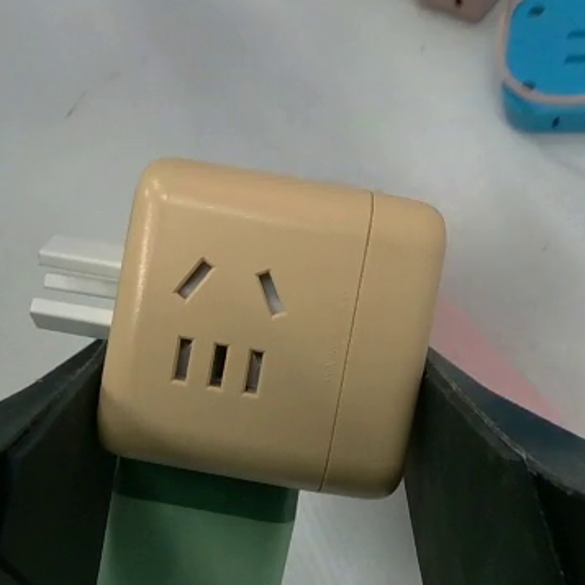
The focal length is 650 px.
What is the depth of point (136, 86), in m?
0.377
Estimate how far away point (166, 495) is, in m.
0.129
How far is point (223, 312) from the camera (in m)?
0.111
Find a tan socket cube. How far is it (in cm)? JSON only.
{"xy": [276, 305], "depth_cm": 11.2}
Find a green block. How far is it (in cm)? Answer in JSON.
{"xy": [195, 551], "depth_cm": 12.9}
